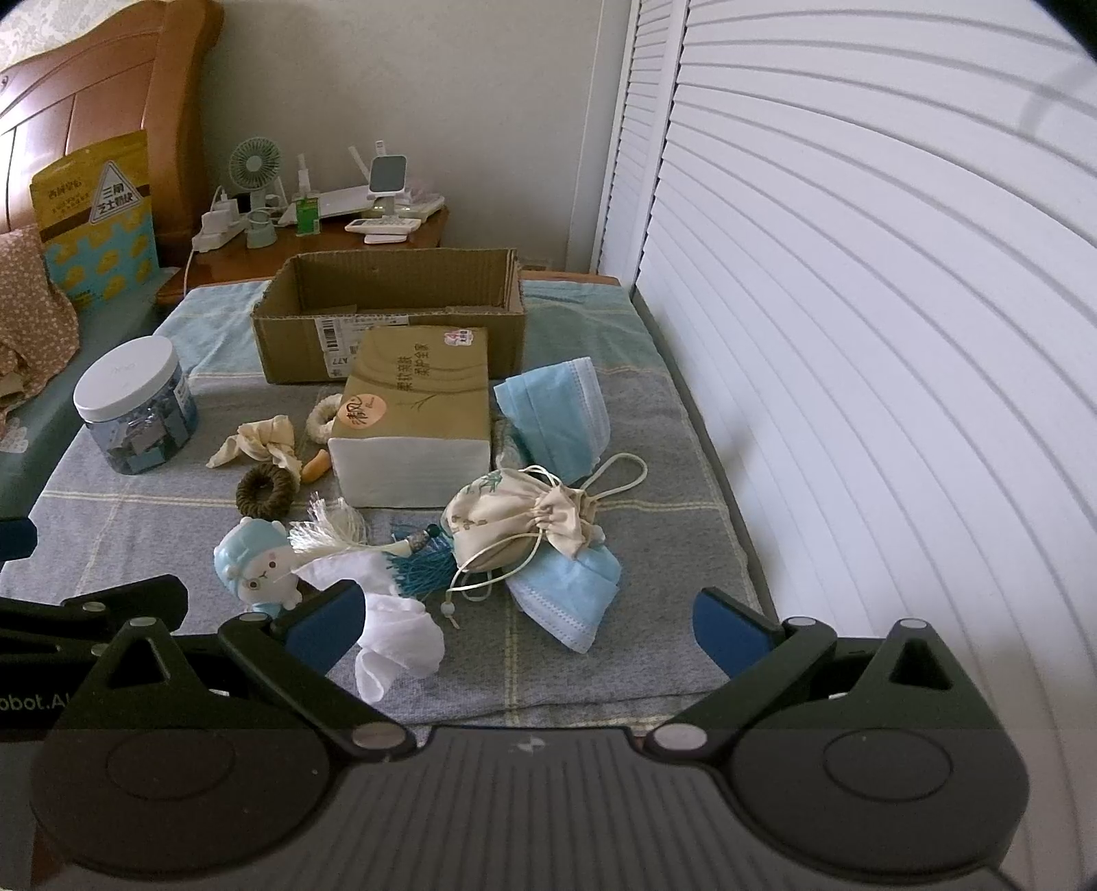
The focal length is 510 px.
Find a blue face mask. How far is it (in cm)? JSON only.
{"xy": [554, 406], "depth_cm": 29.9}
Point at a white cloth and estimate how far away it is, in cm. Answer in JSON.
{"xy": [402, 639], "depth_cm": 22.0}
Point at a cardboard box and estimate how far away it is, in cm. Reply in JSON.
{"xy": [306, 332], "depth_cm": 36.4}
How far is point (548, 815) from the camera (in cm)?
4.4
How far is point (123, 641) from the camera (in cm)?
6.3
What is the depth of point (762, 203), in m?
0.309
